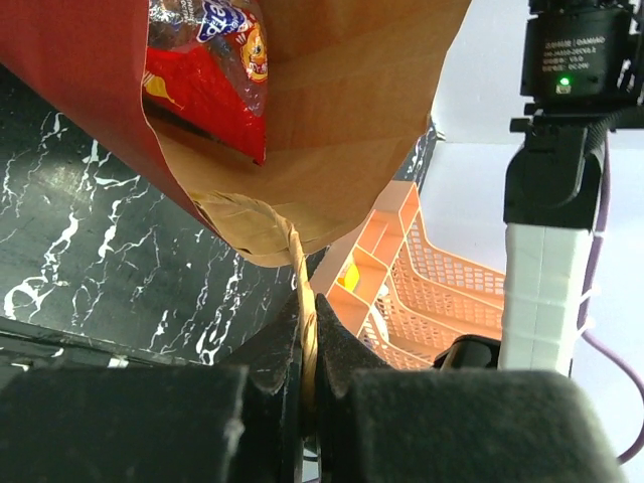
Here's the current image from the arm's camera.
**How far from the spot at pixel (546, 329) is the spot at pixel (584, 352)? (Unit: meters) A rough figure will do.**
They're about 0.56 m apart.

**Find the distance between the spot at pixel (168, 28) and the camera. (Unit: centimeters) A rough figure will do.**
25 cm from the camera.

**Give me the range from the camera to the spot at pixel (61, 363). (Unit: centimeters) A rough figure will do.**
Estimated at 33 cm.

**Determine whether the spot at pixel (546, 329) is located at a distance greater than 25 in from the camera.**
no

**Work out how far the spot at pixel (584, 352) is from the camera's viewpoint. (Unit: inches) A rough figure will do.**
The depth is 30 in.

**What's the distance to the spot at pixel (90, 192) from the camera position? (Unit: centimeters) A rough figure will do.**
Roughly 33 cm.

